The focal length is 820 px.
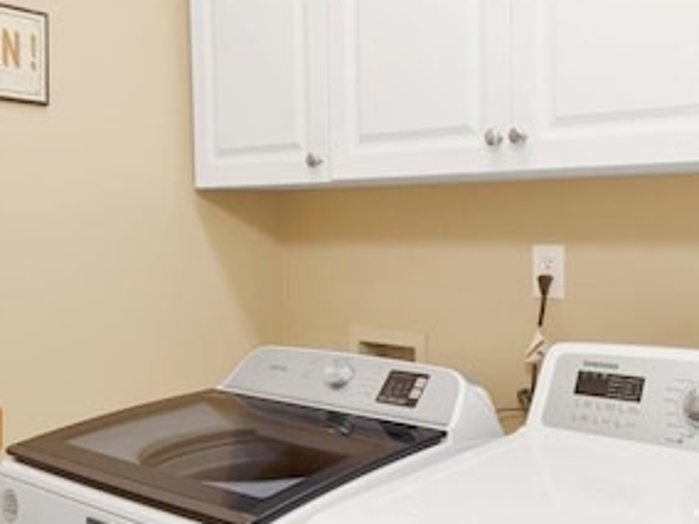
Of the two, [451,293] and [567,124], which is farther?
[451,293]

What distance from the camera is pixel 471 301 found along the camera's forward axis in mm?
1950

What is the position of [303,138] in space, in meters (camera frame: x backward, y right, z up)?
(-1.86, -0.10, 0.28)

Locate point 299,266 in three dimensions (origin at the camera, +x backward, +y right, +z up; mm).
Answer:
(-2350, -132, -12)

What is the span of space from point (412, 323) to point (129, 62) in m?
0.93

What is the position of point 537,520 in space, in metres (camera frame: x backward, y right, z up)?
(-1.01, 0.24, -0.32)

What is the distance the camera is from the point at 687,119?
1.28 m

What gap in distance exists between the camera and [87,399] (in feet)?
6.46

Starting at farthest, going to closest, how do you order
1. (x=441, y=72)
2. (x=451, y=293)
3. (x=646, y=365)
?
(x=451, y=293) > (x=441, y=72) > (x=646, y=365)

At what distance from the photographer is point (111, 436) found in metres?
1.62

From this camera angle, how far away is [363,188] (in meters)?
2.15

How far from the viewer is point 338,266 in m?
2.25

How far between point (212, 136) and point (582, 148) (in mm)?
1004

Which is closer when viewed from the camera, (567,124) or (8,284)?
(567,124)

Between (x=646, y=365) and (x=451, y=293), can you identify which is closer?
(x=646, y=365)

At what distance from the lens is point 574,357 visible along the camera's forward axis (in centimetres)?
145

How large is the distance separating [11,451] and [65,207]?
1.85 ft

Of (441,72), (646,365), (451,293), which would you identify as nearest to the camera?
(646,365)

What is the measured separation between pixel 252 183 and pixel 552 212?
716mm

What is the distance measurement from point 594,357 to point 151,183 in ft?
3.86

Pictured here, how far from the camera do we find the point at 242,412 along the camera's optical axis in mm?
1768

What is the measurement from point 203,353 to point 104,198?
0.48 meters

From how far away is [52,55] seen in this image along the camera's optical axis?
188cm
